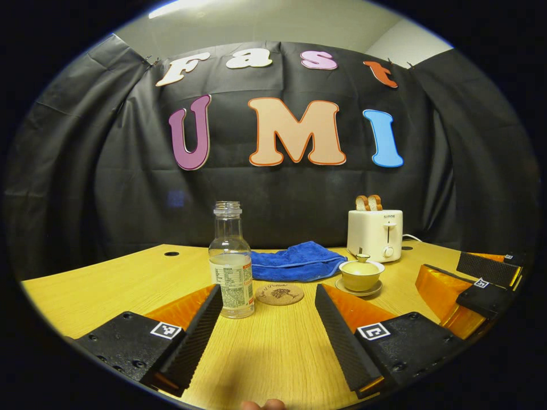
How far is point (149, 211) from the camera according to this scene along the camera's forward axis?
63.4 centimetres

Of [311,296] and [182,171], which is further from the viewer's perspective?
[182,171]

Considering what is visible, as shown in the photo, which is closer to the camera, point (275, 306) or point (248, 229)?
point (275, 306)

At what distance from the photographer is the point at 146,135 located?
61.7 cm

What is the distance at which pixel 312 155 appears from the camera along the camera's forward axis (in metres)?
0.595

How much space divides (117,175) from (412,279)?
109.9 centimetres

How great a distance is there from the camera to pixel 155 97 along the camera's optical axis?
60.9cm

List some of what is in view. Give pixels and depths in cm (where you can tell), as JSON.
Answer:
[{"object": "blue towel", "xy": [297, 262], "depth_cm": 41.4}, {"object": "tabletop", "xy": [99, 285]}, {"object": "water bottle", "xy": [231, 262]}, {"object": "white toaster", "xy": [375, 234], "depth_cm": 40.6}, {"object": "coaster", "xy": [280, 294], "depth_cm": 30.7}]

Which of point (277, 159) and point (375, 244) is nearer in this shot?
point (375, 244)

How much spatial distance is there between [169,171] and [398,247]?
83.5 cm

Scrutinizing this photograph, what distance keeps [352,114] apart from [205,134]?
0.577 meters

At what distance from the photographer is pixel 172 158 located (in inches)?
24.87

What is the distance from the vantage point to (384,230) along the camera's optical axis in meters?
0.392

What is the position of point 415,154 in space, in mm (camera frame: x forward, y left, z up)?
(540, -572, 233)

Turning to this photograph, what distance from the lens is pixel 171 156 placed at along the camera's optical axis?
0.631 metres

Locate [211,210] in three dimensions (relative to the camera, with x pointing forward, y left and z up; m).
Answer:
(0.638, 0.226, -0.024)

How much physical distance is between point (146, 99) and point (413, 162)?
1.259m

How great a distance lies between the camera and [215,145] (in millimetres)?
611
